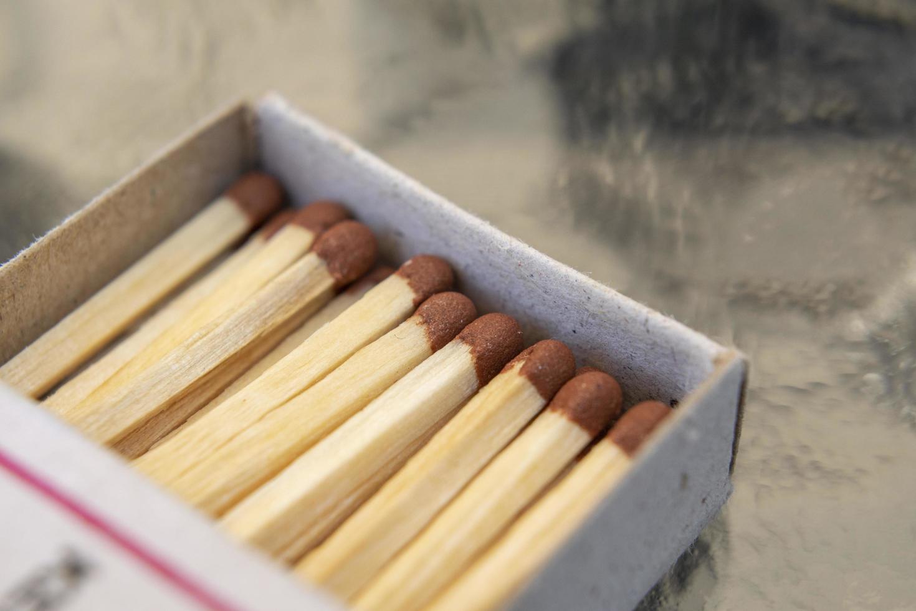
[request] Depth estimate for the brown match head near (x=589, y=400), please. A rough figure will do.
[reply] Approximately 70 millimeters
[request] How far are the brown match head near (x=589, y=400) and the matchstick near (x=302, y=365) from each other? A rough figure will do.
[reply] Approximately 14 millimeters
